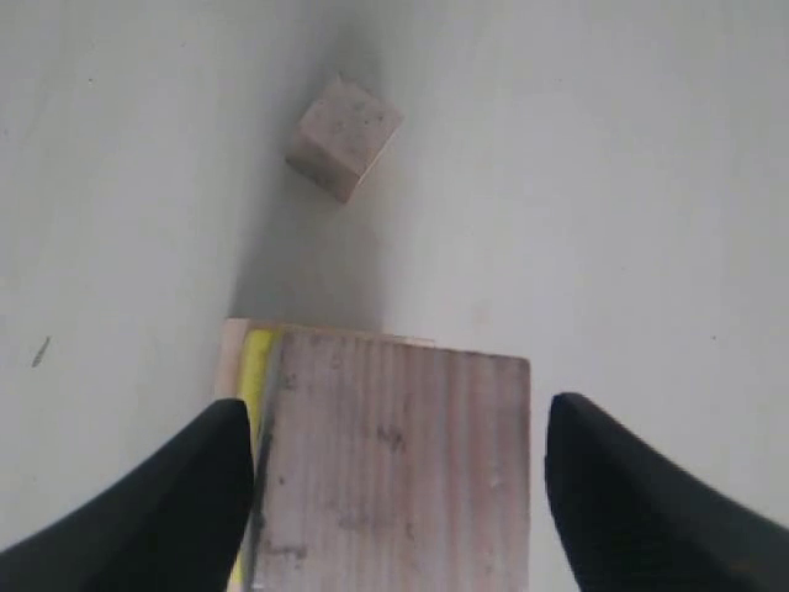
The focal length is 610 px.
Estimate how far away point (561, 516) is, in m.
0.111
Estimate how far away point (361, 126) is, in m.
0.293
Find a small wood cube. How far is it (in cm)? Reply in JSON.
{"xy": [343, 132], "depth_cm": 29.0}
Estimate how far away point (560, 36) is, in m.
0.391
